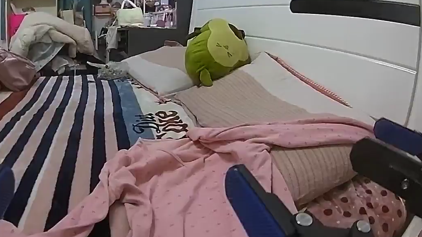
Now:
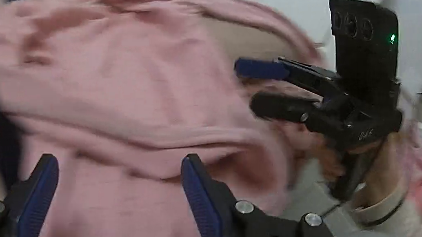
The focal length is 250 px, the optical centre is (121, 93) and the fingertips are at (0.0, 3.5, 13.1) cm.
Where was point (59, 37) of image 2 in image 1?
[154, 181]
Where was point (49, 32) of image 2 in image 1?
[146, 178]
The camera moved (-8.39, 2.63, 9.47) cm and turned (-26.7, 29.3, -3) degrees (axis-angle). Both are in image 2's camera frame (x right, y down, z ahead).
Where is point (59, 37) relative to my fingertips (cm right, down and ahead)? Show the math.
Match in image 1: (154, 181)
Lens distortion: too large to triangulate
Depth by eye ≈ 33.3 cm
Right of the camera ≈ -8.6 cm
Down from the camera ≈ -7.8 cm
From the fingertips = (right, down, depth) − fingertips = (-8.6, -7.8, 33.3) − (0.0, 3.5, 13.1) = (-8.6, -11.3, 20.2) cm
Would closing now pinch that exact spot? no
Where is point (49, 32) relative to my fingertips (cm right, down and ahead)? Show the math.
Match in image 1: (146, 178)
Lens distortion: too large to triangulate
Depth by eye ≈ 32.9 cm
Right of the camera ≈ -9.9 cm
Down from the camera ≈ -8.4 cm
From the fingertips = (right, down, depth) − fingertips = (-9.9, -8.4, 32.9) − (0.0, 3.5, 13.1) = (-9.9, -11.9, 19.8) cm
Would closing now pinch that exact spot? no
